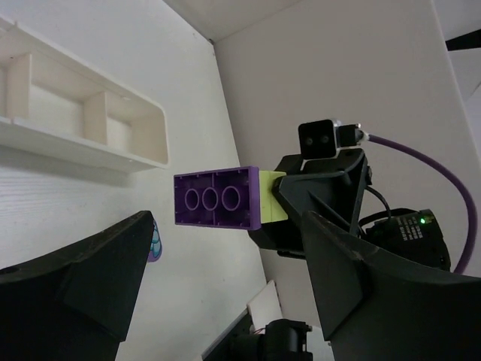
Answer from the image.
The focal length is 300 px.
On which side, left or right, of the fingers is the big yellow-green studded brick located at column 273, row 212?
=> right
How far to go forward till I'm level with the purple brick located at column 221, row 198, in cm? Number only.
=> 1.6
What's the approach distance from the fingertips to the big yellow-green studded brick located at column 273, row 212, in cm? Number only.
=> 2.4
